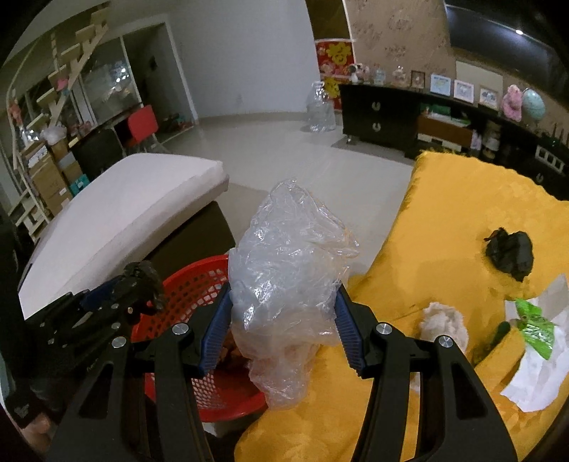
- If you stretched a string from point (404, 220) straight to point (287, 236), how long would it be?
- 9.0 in
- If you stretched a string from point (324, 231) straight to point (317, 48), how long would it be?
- 76.9 in
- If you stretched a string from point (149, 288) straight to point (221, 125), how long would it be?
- 115.1 in
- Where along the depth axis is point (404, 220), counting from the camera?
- 10.7 in
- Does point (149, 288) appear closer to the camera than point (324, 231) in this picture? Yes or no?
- no
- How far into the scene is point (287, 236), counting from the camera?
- 4.6 in
